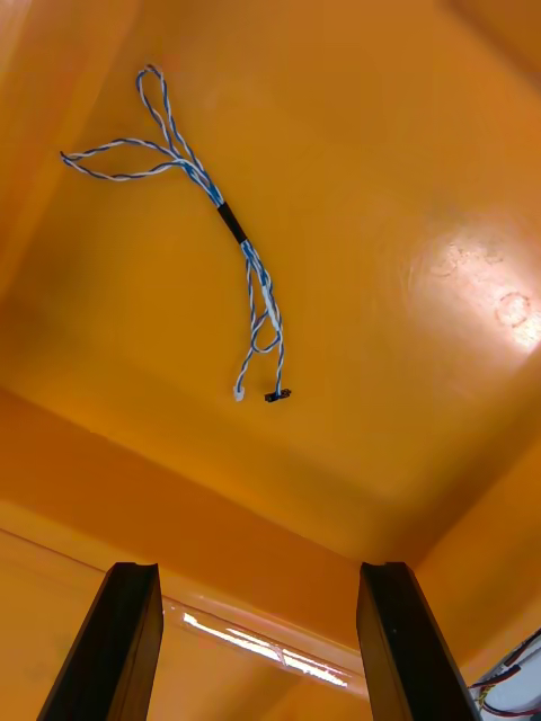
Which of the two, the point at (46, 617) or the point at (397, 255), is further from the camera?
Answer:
the point at (46, 617)
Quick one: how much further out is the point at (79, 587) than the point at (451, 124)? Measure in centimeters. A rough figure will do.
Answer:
9 centimeters
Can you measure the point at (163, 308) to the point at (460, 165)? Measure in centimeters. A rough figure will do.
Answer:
16 centimeters
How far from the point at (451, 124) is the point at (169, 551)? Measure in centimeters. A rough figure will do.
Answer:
24 centimeters
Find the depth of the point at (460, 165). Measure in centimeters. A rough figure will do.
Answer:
21 centimeters
